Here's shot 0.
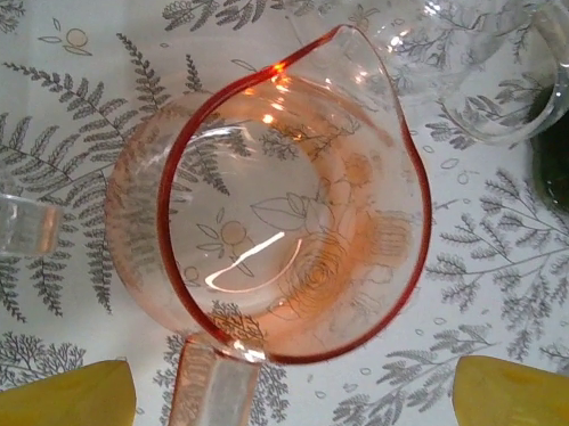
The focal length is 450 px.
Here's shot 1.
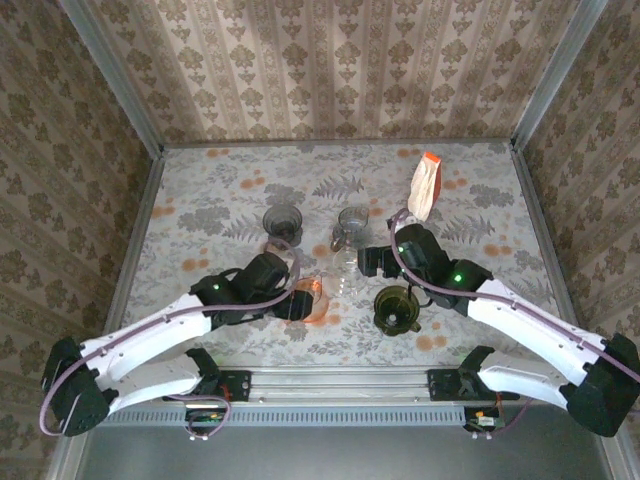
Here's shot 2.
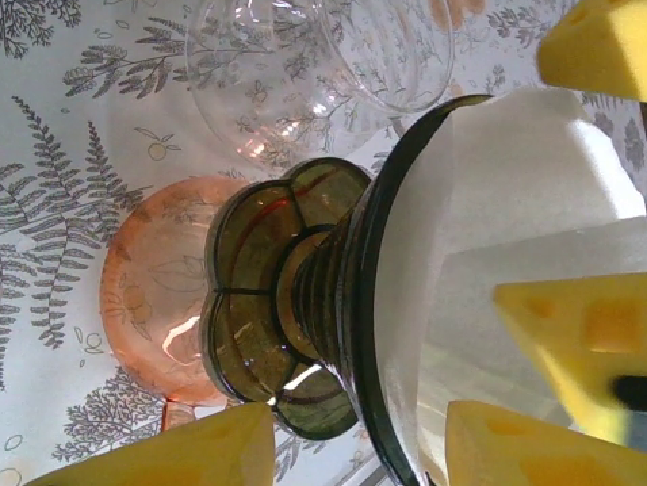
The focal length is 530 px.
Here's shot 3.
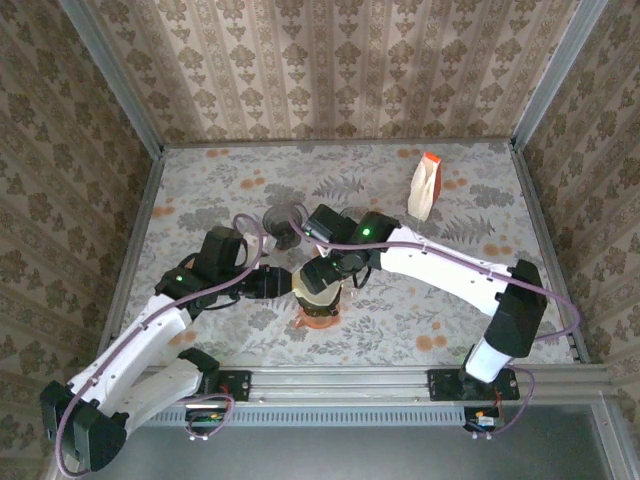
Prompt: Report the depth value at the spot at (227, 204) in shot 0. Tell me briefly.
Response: Depth: 19.3 centimetres.

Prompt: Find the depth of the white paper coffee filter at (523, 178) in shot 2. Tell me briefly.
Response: 10.5 centimetres.

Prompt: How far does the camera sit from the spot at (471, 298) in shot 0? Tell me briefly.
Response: That's 23.4 centimetres.

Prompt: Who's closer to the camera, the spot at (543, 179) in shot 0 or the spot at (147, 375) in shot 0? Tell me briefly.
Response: The spot at (147, 375) in shot 0 is closest.

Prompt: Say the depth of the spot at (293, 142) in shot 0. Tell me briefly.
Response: Its depth is about 20.3 centimetres.

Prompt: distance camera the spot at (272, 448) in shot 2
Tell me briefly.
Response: About 9.4 centimetres from the camera.

